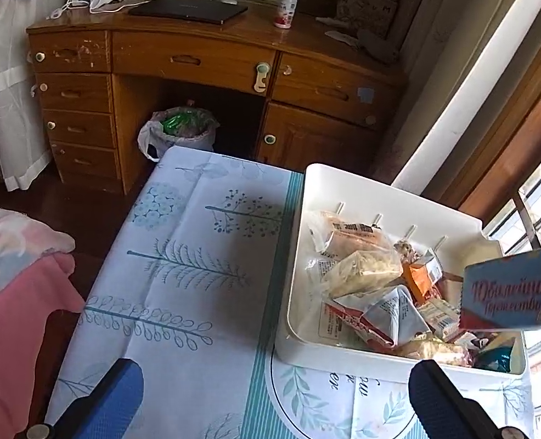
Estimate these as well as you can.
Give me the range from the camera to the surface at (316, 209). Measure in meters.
The surface at (316, 209) sits about 0.490 m away.
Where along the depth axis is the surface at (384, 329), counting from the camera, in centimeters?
Looks like 30.0 cm.
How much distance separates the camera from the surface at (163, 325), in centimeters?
Roughly 34.9 cm from the viewpoint.
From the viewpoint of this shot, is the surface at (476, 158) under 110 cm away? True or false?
true
